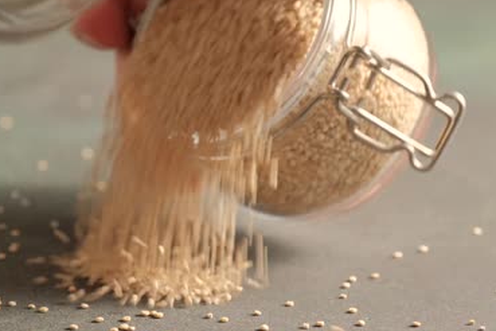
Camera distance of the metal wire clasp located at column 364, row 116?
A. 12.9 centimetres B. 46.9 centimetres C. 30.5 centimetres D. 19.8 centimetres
B
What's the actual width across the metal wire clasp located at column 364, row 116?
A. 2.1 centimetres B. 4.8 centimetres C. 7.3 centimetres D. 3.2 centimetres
A
